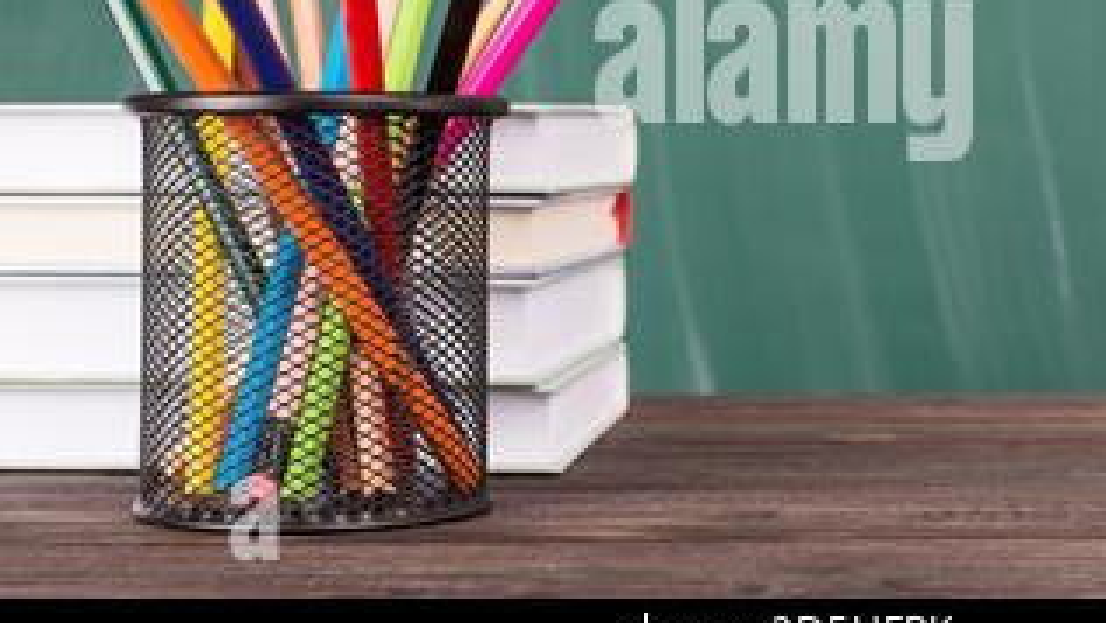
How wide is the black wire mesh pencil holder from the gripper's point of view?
~0.077 m

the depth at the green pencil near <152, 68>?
~0.745 m

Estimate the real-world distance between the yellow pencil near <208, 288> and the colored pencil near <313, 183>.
~0.043 m

